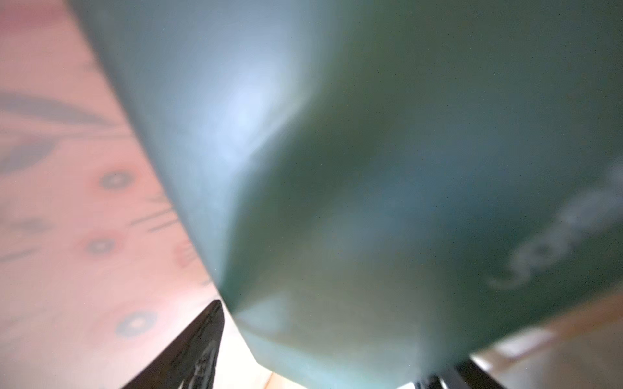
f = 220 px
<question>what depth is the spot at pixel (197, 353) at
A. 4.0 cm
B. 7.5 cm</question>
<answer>B.</answer>
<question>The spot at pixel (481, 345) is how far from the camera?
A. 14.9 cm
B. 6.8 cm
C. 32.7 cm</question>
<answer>B.</answer>
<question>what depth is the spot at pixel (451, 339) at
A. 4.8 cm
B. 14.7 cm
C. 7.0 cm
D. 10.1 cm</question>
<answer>C.</answer>
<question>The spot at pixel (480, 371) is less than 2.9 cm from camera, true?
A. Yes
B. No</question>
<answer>B.</answer>
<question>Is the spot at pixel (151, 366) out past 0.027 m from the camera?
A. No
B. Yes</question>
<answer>B.</answer>
